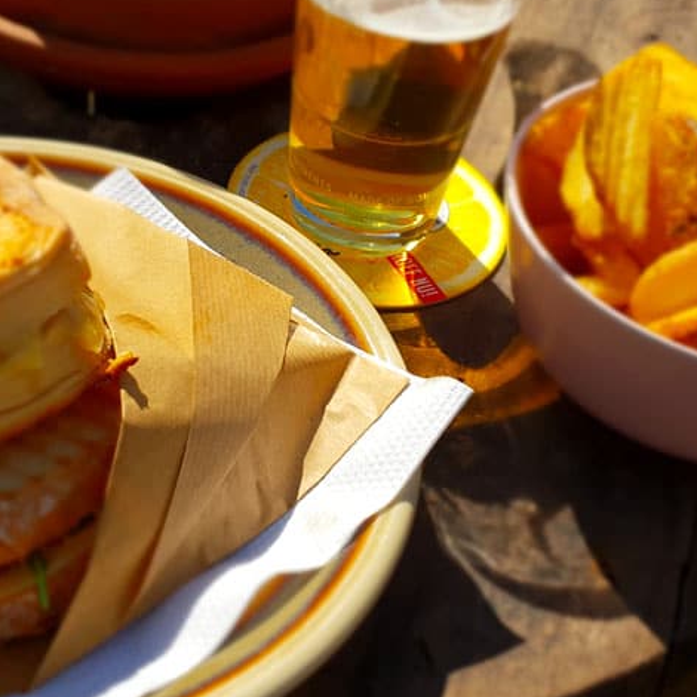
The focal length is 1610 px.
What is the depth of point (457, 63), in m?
0.515
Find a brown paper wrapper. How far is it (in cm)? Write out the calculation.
Position in the image: (187, 429)
Opposite edges: (22, 688), (254, 276)
Span in pixels = √((254 − 22)² + (688 − 276)²) = 473 px
Real span ≈ 13.6 cm
Distance from the camera = focal length × real span ÷ span in pixels = 1610 × 13.6 ÷ 473 = 46.3 cm
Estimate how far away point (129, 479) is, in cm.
43.5
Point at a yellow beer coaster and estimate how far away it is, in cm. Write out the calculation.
Position in the image: (417, 261)
Opposite edges: (227, 183), (499, 266)
Span in pixels = √((499 − 227)² + (266 − 183)²) = 284 px
Real span ≈ 10.3 cm
Distance from the camera = focal length × real span ÷ span in pixels = 1610 × 10.3 ÷ 284 = 58.4 cm
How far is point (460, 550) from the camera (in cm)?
50.0
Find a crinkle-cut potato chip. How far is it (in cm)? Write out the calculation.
Position in the image: (626, 146)
Opposite edges: (623, 243), (628, 61)
Span in pixels = √((628 − 623)² + (243 − 61)²) = 182 px
Real span ≈ 5.7 cm
Distance from the camera = focal length × real span ÷ span in pixels = 1610 × 5.7 ÷ 182 = 50.4 cm
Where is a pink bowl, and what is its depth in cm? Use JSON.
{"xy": [694, 377], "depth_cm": 47.9}
